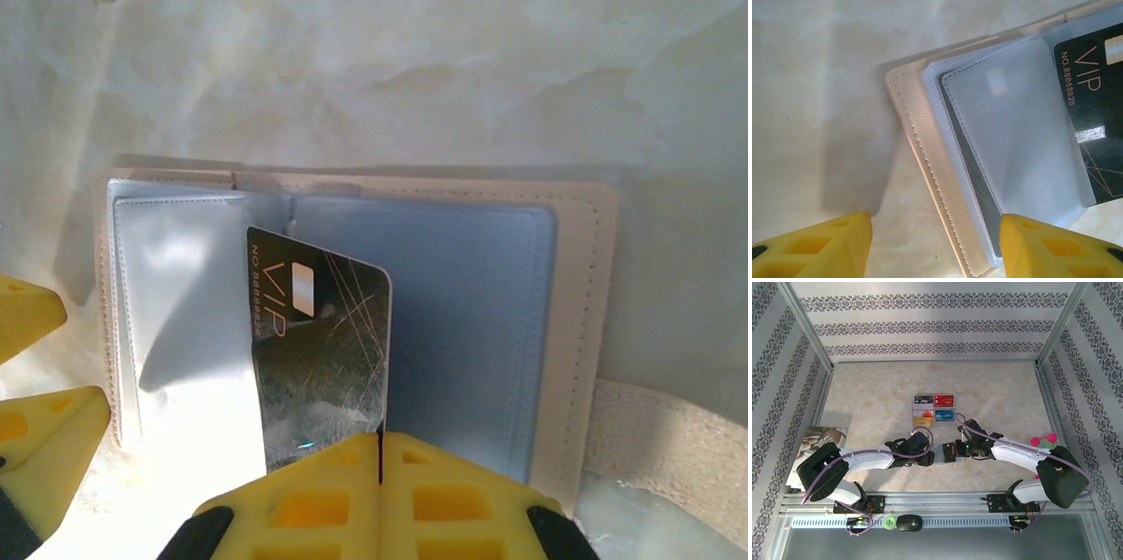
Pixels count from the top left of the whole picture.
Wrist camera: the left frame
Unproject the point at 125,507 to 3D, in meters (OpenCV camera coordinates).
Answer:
(-0.102, 0.091, 0.186)

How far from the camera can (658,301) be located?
0.09 meters

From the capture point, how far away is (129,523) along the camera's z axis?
186 mm

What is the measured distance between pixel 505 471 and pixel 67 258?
0.587 feet

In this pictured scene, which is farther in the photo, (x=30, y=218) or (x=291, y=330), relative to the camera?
(x=30, y=218)

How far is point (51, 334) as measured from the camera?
0.639ft

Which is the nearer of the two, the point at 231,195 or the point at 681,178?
the point at 681,178

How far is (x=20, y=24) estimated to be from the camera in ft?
0.58

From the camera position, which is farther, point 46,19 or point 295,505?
point 46,19

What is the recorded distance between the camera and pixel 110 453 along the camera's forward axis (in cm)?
18.5

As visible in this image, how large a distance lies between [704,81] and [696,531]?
0.09 metres

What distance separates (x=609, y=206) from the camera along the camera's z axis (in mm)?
96

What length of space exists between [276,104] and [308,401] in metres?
0.08

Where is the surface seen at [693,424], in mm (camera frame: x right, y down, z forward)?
(66, 29, 94)

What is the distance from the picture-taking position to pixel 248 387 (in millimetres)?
144

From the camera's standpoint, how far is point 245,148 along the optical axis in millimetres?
136

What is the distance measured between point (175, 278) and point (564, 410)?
0.391ft

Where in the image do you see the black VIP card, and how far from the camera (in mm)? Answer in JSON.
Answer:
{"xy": [321, 338], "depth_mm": 109}
